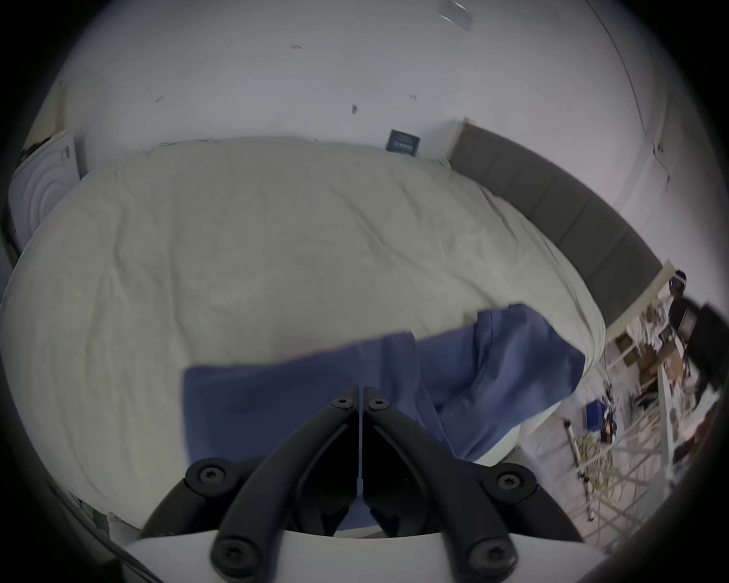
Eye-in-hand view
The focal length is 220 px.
Pixel x=196, y=196 has a depth from the camera of 30.5 centimetres.
For pixel x=315, y=290 versus pixel x=396, y=265, closer to the camera is pixel x=315, y=290.
Of pixel x=238, y=125 and pixel x=524, y=410, the camera is farther from pixel x=238, y=125.
Measured point to point, pixel x=524, y=410 and pixel x=196, y=430 are 30.7 centimetres apart.
In terms of distance to the camera, between pixel x=300, y=349 and pixel x=196, y=430 the larger belongs to pixel x=300, y=349.
